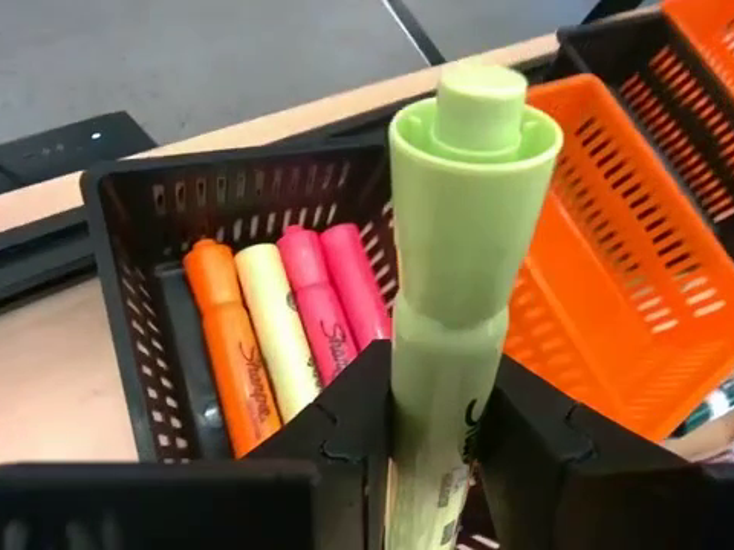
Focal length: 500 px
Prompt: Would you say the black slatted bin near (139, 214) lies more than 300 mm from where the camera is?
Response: nope

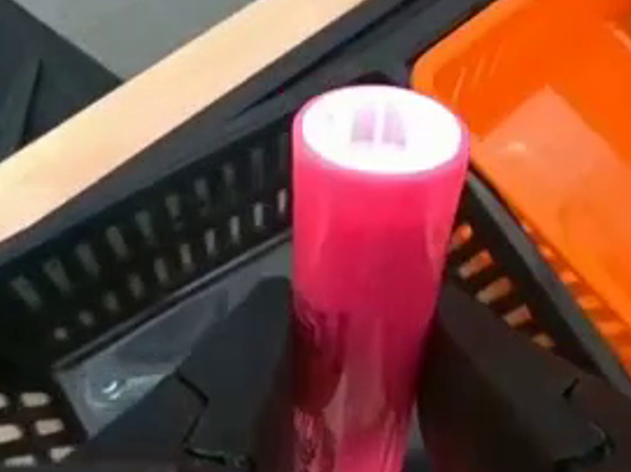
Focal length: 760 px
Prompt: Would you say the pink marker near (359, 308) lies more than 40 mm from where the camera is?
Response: yep

